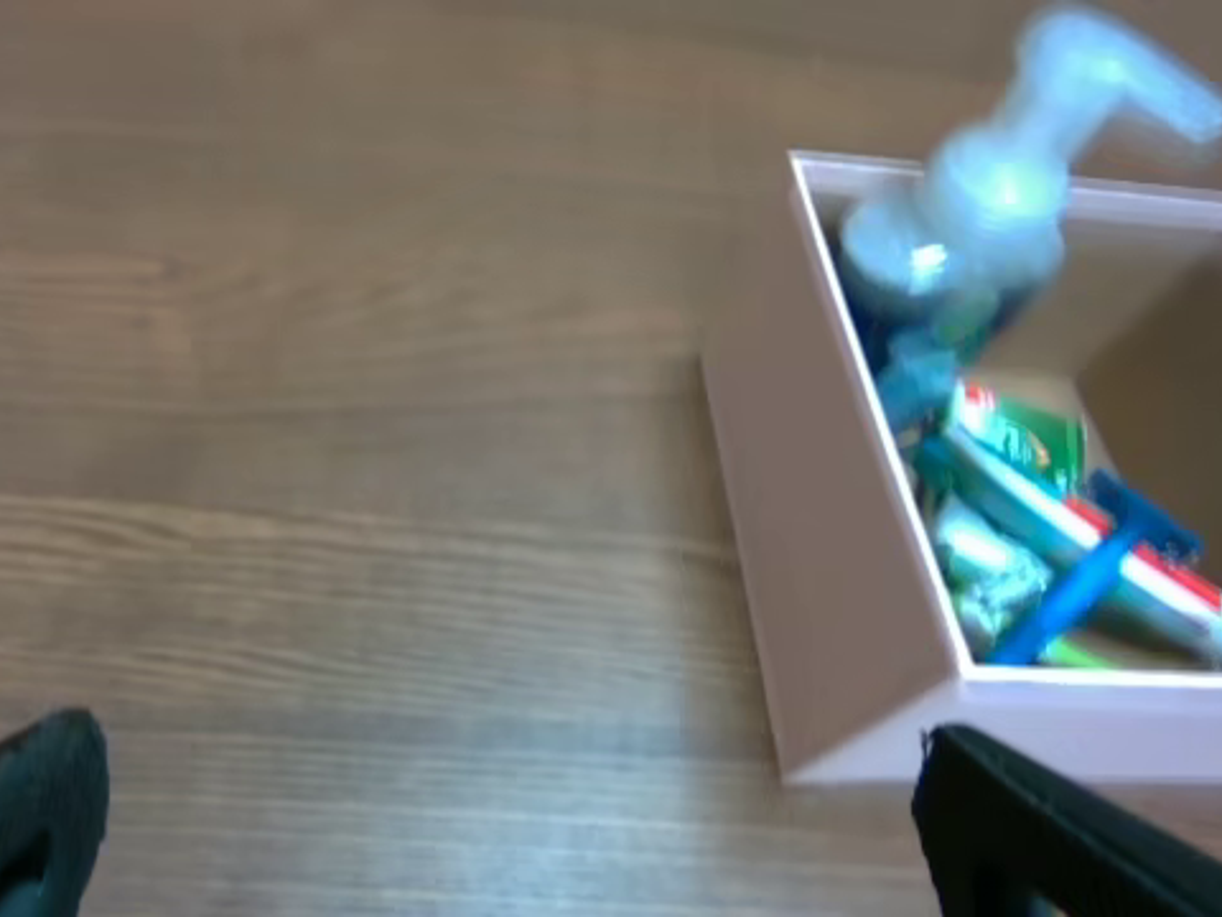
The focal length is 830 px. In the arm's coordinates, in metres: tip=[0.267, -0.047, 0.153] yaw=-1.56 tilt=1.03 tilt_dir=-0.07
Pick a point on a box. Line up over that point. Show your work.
Box: pixel (1174, 334)
Going straight down, the gripper lands at: (442, 895)
Gap right in the image ≈ 0.276 m
Gap up in the image ≈ 0.195 m
Image right, in the arm's axes = (cos(yaw), sin(yaw)) = (cos(-1.56), sin(-1.56)) = (0.011, -1.000)
Image up, in the arm's axes = (-sin(yaw), cos(yaw)) = (1.000, 0.011)
Move = gap right × image right + gap up × image up = 0.276 × (0.011, -1.000) + 0.195 × (1.000, 0.011) = (0.198, -0.274) m
Target = tip + move = (0.267, -0.047) + (0.198, -0.274) = (0.465, -0.321) m
Length of the move = √(0.198² + (-0.274)²) = 0.338 m
Lined up to begin with (within 0.02 m)? 0.338 ≥ 0.02, so no
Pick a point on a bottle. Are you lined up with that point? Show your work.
Bottle: pixel (950, 240)
Going straight down, the gripper lands at: (442, 895)
Gap right in the image ≈ 0.144 m
Gap up in the image ≈ 0.174 m
Image right, in the arm's axes = (cos(yaw), sin(yaw)) = (cos(-1.56), sin(-1.56)) = (0.011, -1.000)
Image up, in the arm's axes = (-sin(yaw), cos(yaw)) = (1.000, 0.011)
Move = gap right × image right + gap up × image up = 0.144 × (0.011, -1.000) + 0.174 × (1.000, 0.011) = (0.176, -0.142) m
Target = tip + move = (0.267, -0.047) + (0.176, -0.142) = (0.443, -0.189) m
Length of the move = √(0.176² + (-0.142)²) = 0.226 m
Lined up (within 0.02 m)? 0.226 ≥ 0.02, so no
